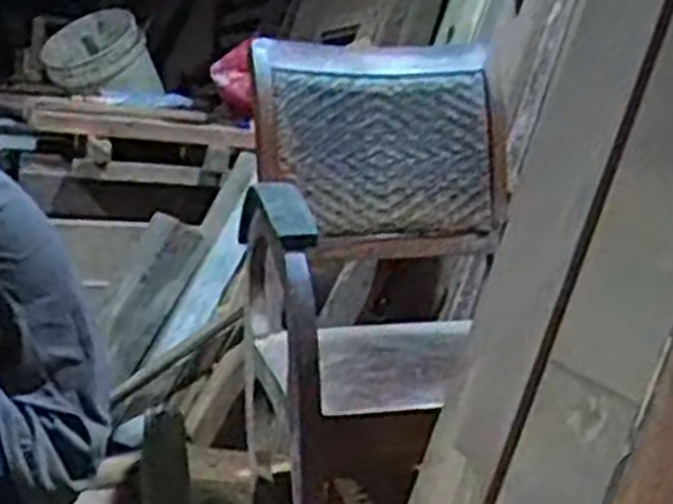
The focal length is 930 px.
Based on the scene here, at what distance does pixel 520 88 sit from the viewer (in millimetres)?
1964

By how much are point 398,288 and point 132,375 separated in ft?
1.91

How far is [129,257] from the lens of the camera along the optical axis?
77.73 inches

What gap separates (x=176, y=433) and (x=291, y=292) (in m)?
0.34

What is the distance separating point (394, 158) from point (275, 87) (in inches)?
9.62

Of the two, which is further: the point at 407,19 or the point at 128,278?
the point at 407,19

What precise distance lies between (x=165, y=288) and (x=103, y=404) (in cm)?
82.5

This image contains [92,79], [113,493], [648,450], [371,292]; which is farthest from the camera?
[92,79]

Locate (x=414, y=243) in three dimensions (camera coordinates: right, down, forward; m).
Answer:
(0.139, -0.015, 1.661)

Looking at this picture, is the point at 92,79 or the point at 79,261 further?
the point at 92,79

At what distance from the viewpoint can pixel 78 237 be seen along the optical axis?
1995 millimetres

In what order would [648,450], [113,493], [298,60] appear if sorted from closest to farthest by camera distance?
[648,450], [113,493], [298,60]

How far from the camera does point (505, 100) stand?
1950 mm

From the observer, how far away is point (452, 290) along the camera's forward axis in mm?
1842

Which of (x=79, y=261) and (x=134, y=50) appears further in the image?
(x=134, y=50)

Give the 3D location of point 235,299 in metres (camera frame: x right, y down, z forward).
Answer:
(-0.211, 0.098, 1.937)

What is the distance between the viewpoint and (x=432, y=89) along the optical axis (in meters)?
1.68

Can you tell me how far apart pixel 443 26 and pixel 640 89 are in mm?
1409

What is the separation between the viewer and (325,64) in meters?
1.66

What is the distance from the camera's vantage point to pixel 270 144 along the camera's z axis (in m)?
1.54

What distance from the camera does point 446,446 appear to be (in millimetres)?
918

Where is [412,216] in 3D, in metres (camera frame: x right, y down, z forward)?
(0.132, -0.062, 1.630)

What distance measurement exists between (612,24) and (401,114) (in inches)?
26.55
